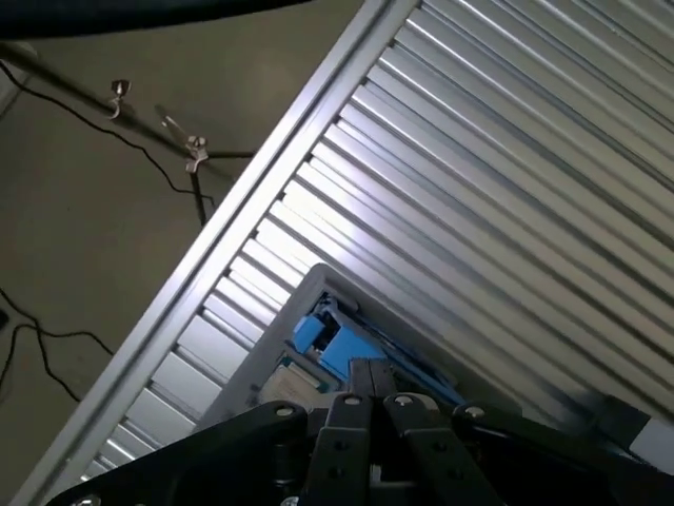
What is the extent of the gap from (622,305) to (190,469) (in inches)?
14.99

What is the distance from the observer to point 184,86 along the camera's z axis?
1.228 metres

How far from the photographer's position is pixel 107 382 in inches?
13.96

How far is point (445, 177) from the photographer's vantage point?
1.146 feet

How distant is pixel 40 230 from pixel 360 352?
1.397 m

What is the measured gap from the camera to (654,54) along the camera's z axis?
1.129ft

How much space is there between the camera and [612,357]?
34.8cm

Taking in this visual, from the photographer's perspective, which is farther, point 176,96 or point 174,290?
point 176,96

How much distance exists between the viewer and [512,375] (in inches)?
13.78

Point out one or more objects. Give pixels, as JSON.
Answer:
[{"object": "disk", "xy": [354, 350]}]

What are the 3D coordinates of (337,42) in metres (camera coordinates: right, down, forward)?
(0.001, -0.182, 0.350)

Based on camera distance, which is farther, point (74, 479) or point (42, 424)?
point (42, 424)

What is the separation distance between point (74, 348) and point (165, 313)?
1.093 meters

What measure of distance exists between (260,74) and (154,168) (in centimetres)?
42.0

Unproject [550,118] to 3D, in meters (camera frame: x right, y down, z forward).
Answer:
(0.181, -0.118, 0.348)

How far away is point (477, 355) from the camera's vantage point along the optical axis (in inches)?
13.79

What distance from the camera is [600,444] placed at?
32.7 centimetres
